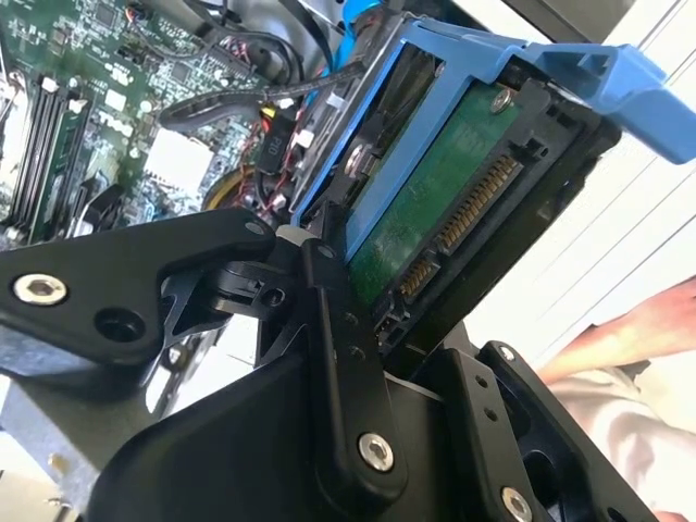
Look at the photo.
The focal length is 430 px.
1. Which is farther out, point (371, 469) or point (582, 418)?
Point (582, 418).
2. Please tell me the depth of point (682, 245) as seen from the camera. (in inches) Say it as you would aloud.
Sixteen inches.
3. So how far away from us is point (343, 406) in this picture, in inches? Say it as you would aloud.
Three inches.
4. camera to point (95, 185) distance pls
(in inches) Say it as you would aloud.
Fourteen inches.
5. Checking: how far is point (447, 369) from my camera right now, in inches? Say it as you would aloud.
Four inches.
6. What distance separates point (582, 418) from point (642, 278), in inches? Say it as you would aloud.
Thirteen inches.
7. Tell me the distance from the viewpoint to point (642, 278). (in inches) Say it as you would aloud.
Seventeen inches.
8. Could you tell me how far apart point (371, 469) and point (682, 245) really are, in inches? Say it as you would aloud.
Nineteen inches.
